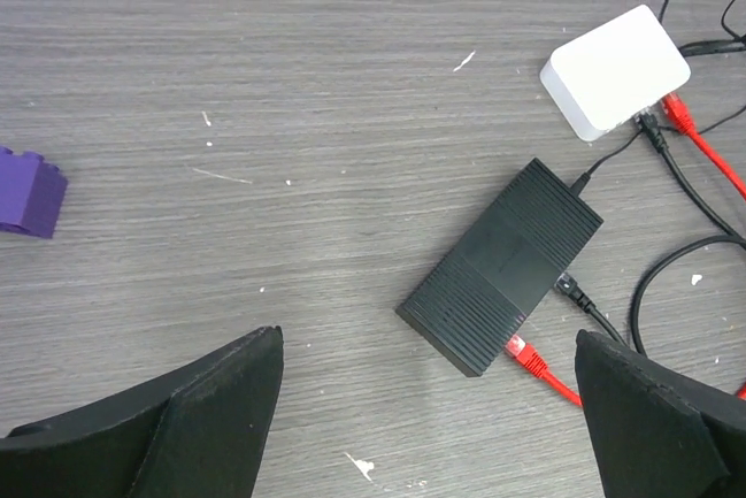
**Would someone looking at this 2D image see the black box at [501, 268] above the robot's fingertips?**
Yes

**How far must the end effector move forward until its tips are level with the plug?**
9.0cm

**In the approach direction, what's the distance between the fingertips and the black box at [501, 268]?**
12.8cm

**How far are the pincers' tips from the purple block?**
26.0cm

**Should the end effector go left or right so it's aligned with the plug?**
Right

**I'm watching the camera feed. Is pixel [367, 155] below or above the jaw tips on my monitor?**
Above

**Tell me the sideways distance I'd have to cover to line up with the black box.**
4.4cm right

